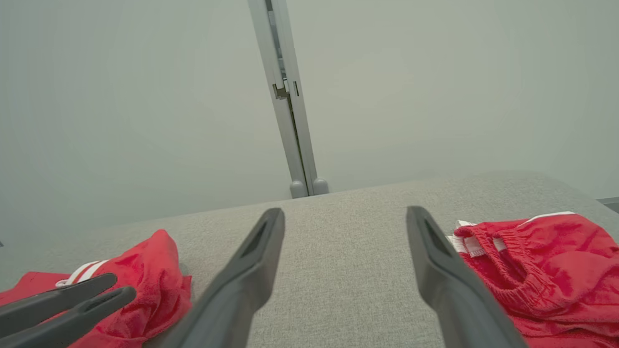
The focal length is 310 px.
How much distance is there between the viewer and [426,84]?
736 millimetres

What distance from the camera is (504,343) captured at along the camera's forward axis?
0.057m

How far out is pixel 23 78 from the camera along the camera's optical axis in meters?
0.778

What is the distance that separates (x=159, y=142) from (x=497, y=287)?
828mm

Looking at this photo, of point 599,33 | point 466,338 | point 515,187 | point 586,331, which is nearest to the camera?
point 466,338

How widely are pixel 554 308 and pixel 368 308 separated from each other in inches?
5.88

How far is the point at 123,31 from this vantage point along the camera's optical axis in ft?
2.391

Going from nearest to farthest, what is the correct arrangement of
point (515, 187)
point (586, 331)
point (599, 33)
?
point (586, 331)
point (515, 187)
point (599, 33)

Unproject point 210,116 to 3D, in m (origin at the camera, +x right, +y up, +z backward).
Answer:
(-0.248, 0.143, -0.803)

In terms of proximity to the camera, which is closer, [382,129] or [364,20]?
[364,20]

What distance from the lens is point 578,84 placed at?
0.700 meters

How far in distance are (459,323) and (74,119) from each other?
99.5cm

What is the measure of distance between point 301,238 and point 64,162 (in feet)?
2.667

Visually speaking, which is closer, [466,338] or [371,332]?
[466,338]

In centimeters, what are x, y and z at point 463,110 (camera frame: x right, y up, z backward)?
(38.7, 16.0, -75.4)

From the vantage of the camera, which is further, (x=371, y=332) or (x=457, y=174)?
(x=457, y=174)

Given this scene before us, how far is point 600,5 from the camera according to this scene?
2.060 feet

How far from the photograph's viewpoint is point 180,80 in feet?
2.528

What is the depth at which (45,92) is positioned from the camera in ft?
2.594

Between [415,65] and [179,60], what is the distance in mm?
549

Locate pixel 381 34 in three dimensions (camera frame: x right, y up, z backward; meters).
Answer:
(0.162, 0.314, -0.700)

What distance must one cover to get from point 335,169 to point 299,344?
2.013 feet

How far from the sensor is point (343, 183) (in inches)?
33.91
